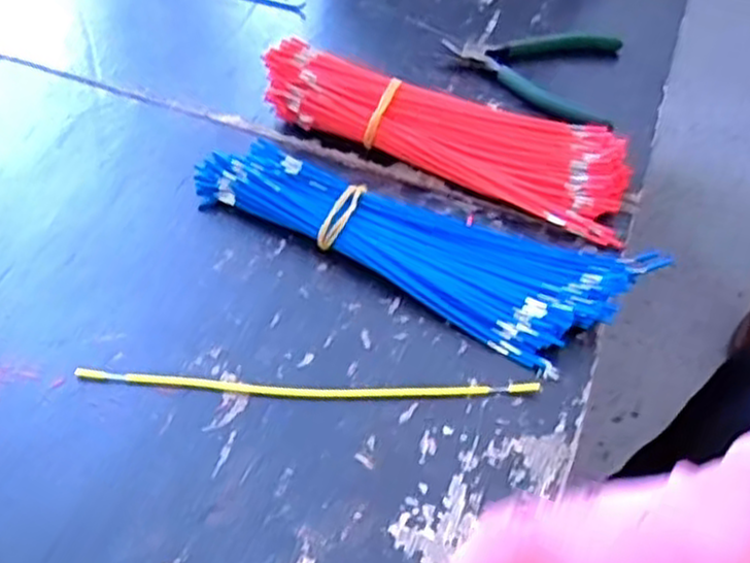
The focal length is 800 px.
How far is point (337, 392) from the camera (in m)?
0.393
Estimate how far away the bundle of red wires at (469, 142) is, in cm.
53.5
